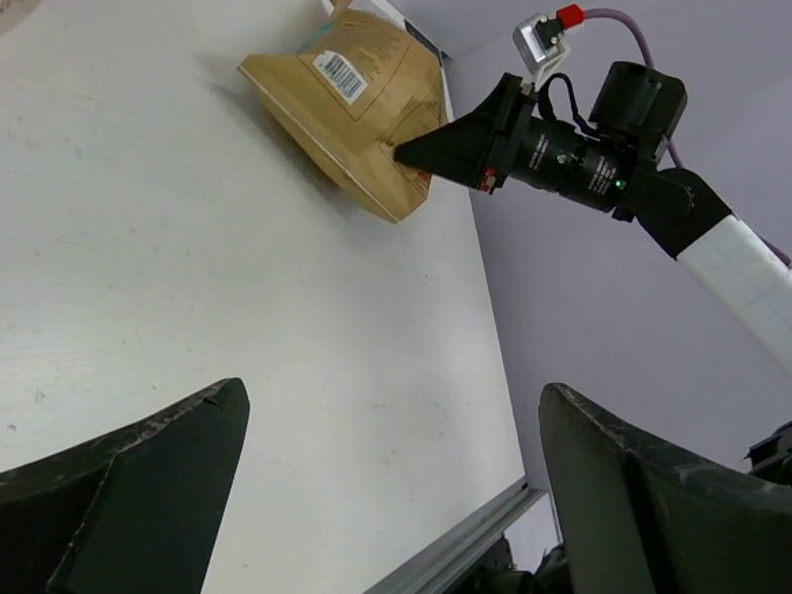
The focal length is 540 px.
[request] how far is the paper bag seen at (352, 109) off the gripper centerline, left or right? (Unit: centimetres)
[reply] left 4.6 centimetres
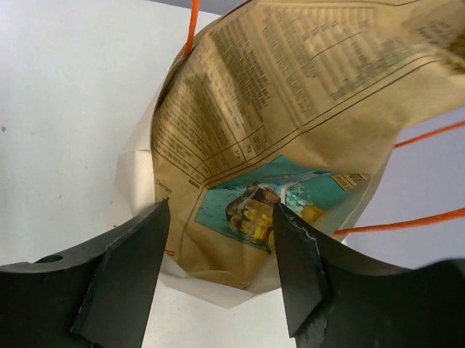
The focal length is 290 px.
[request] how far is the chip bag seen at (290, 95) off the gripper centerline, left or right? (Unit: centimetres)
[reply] right 3.5 centimetres
